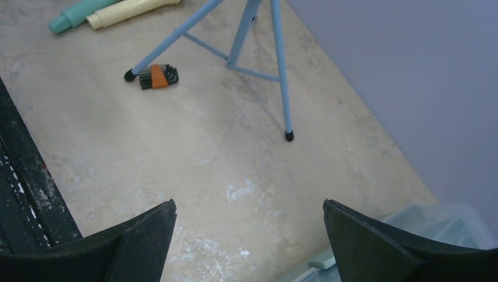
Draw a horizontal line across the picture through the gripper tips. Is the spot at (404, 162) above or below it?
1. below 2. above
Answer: 2. above
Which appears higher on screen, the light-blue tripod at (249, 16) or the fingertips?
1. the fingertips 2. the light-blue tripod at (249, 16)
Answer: 2. the light-blue tripod at (249, 16)
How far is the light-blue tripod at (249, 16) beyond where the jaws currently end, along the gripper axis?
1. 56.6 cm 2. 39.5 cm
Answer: 2. 39.5 cm
